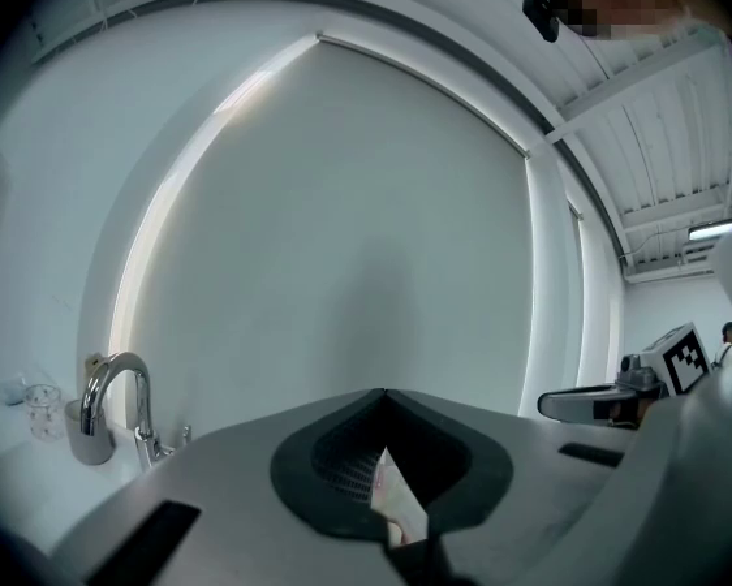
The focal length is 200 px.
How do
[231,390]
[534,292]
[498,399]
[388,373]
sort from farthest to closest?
1. [534,292]
2. [498,399]
3. [388,373]
4. [231,390]

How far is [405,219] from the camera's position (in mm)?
642

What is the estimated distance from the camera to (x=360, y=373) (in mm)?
530

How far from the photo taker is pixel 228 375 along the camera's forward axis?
1.400ft

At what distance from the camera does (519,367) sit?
758 mm

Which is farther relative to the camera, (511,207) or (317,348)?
(511,207)

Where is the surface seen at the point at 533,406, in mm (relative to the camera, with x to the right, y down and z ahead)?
(849, 598, 718)

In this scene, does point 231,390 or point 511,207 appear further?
point 511,207

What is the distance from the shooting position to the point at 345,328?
0.535 m

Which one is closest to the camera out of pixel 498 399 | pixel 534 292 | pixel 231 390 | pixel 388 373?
pixel 231 390

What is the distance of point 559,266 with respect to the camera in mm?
788

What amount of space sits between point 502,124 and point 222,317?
6.238 feet

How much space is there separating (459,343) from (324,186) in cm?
69.8

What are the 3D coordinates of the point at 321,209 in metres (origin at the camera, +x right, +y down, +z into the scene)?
(-0.135, -0.247, 0.553)

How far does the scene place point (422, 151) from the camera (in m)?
0.717

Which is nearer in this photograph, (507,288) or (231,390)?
(231,390)

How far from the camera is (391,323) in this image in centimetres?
57.8

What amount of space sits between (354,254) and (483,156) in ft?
3.328

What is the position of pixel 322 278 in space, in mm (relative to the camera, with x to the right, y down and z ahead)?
(-119, -41, 532)

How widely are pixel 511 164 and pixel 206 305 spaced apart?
173.5cm

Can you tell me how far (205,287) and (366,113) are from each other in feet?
2.822

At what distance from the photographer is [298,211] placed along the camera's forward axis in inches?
20.91

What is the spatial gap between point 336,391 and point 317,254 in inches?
14.86
